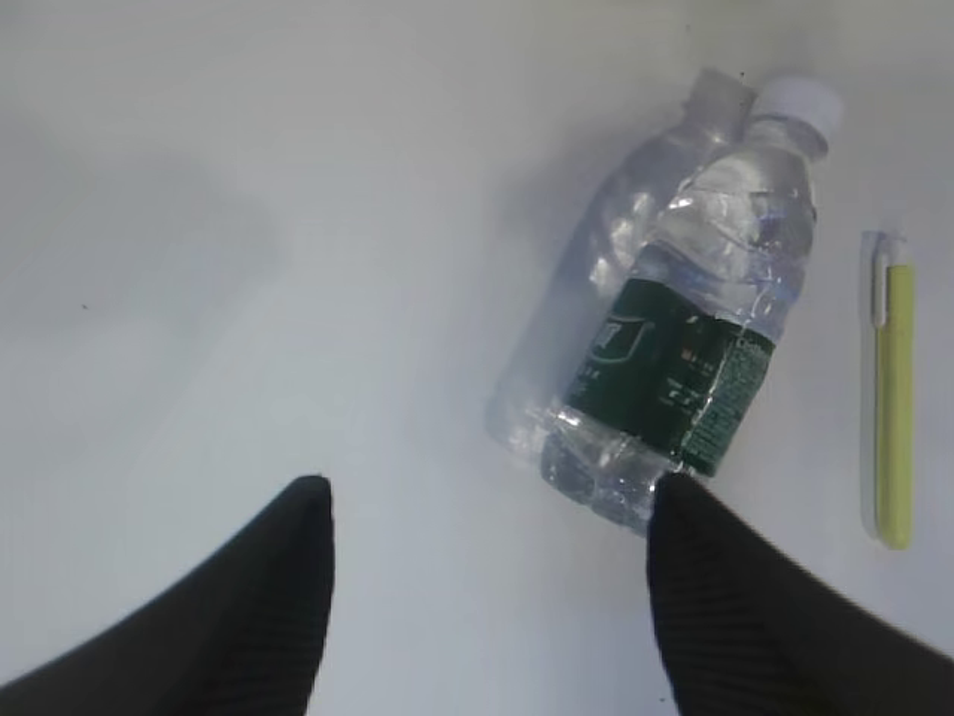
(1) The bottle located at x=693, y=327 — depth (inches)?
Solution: Approx. 9.9 inches.
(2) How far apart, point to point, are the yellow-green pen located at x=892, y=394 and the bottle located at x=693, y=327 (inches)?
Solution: Approx. 4.6 inches.
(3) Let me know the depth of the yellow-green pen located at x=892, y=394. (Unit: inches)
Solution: Approx. 12.1 inches.
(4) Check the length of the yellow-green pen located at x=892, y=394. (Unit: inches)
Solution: Approx. 5.2 inches.
